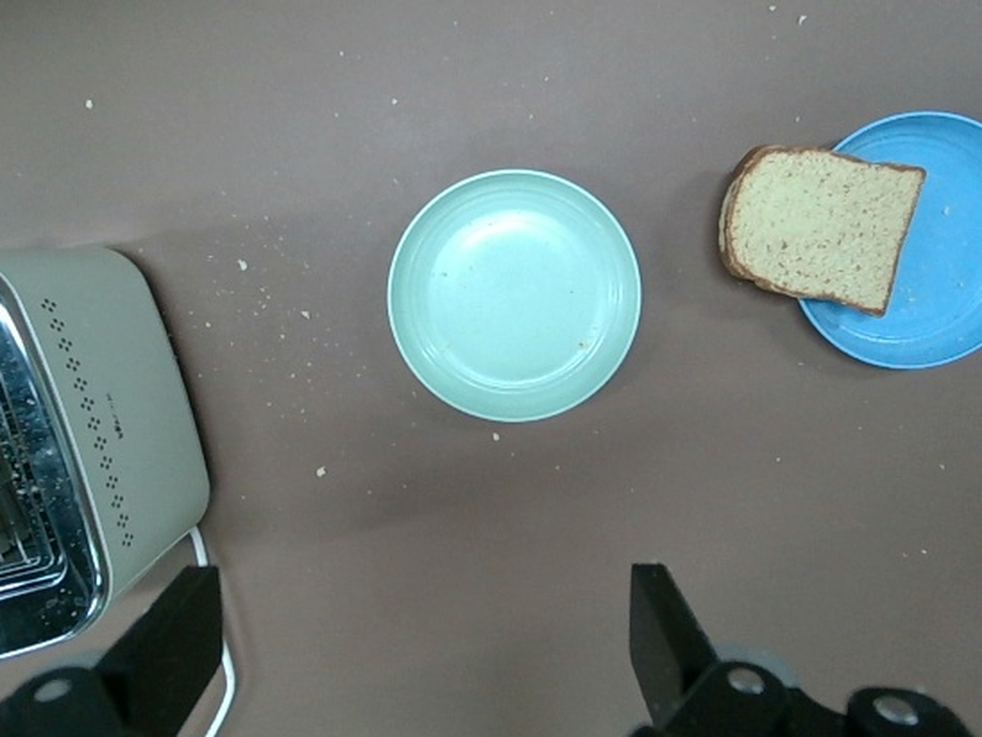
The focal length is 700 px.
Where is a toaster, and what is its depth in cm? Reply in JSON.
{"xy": [40, 378], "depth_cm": 40.0}
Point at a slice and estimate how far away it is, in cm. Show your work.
Location: (814, 219)
Endpoints: (799, 295), (833, 152)
Size in pixels = √((833 - 799)² + (295 - 152)²) = 147 px
Actual size ≈ 10.6 cm
Distance = focal length · actual size / size in pixels = 700 · 10.6 / 147 = 50.5 cm
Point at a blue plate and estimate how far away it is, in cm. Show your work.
Location: (970, 262)
Endpoints: (903, 367), (957, 117)
Size in pixels = √((957 - 903)² + (367 - 117)²) = 256 px
Actual size ≈ 19.4 cm
Distance = focal length · actual size / size in pixels = 700 · 19.4 / 256 = 53.0 cm
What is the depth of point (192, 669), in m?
0.13
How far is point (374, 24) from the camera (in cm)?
54.4
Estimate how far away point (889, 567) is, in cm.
58.4
